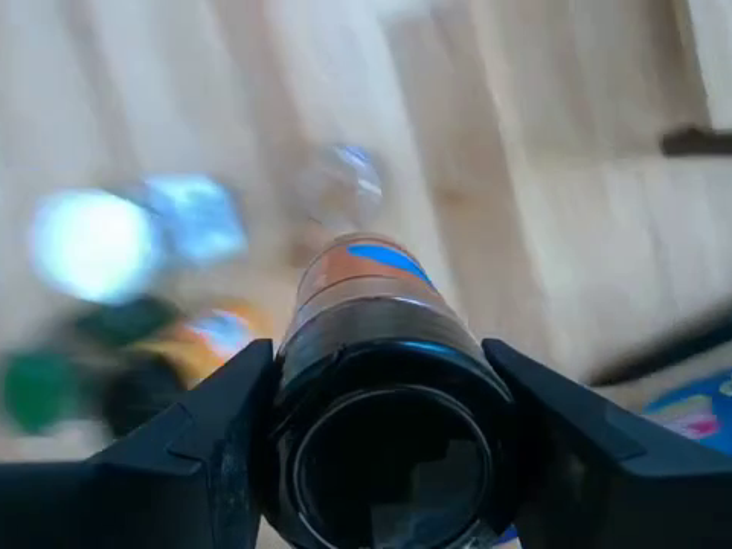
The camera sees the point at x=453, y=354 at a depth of 7 cm.
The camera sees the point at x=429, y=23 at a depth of 25 cm.
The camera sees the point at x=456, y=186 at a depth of 27 cm.
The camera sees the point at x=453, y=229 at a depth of 28 cm.
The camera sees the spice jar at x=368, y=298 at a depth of 9 cm.
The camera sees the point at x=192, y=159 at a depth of 29 cm.
